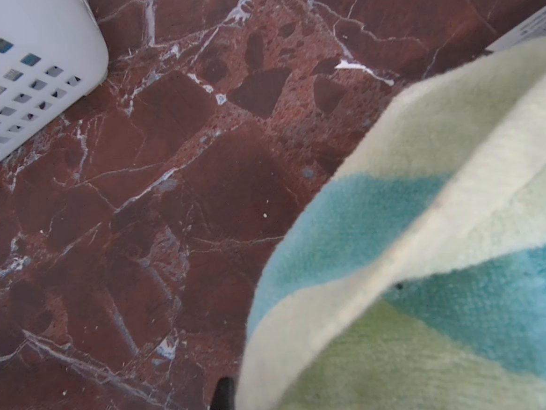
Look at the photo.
Quick one: depth of the surface at [211, 267]?
(A) 0.088 metres (B) 0.052 metres (C) 0.151 metres

C

Am I right that the surface at [220, 384] is closer to the camera than the surface at [104, 390], or not?
(A) No (B) Yes

B

What is the depth value of the surface at [102, 225]?
(A) 0.091 metres (B) 0.167 metres

B

